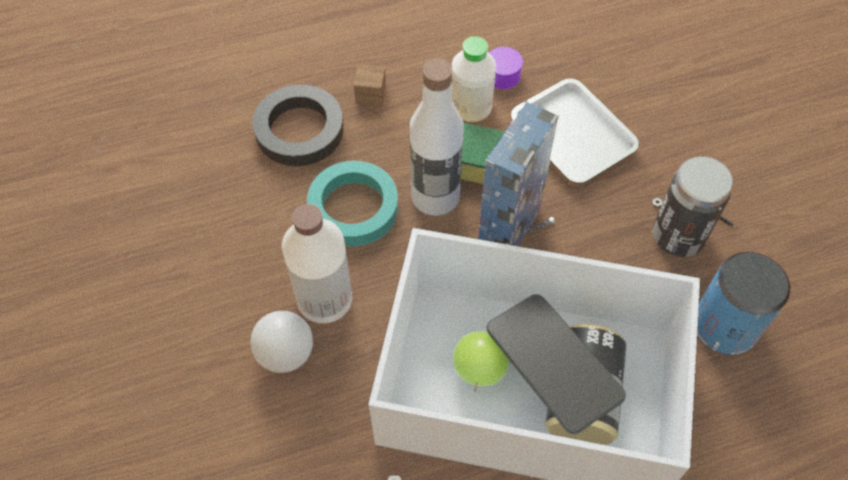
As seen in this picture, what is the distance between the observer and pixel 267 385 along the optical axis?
97.3 centimetres

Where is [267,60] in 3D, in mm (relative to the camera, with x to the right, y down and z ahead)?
(-216, -248, 1217)

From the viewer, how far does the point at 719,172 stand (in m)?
0.968

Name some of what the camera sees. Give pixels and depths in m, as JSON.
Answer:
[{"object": "bottle", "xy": [317, 265], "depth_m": 0.903}, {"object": "cylinder", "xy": [506, 67], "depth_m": 1.171}]

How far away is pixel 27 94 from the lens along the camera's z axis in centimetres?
118.7

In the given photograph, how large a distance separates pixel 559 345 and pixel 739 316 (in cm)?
18.9

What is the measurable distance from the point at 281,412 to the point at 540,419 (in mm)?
280

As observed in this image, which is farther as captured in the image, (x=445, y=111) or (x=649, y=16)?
(x=649, y=16)

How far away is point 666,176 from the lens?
1.116m

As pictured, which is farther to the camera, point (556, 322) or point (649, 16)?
point (649, 16)

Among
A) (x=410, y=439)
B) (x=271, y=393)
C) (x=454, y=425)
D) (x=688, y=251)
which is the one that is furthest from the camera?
(x=688, y=251)

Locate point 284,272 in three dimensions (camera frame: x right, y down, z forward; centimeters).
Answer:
(-16.5, 3.9, 104.6)

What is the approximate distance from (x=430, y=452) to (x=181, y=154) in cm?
50.7

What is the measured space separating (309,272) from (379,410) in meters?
0.163

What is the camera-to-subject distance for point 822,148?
3.733 feet

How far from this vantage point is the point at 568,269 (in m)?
0.931

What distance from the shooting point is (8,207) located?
1.094 metres

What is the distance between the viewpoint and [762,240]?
3.501ft
